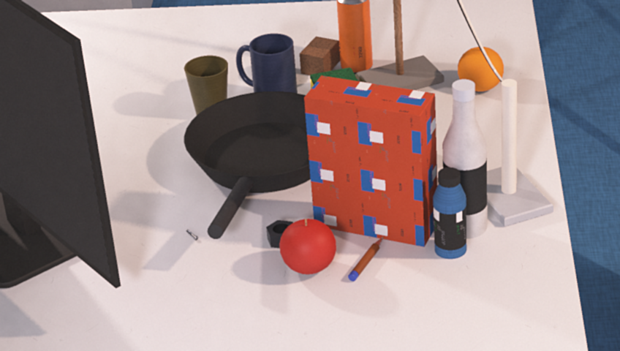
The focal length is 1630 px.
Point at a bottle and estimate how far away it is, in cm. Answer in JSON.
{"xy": [468, 156], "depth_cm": 219.2}
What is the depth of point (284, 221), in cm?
229.6
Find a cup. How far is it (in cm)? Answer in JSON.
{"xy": [207, 80], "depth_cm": 252.0}
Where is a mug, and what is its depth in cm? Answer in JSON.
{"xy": [270, 63], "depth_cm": 252.5}
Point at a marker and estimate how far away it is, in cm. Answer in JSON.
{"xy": [365, 260], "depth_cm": 222.3}
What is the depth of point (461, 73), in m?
2.570
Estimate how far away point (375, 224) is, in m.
2.270
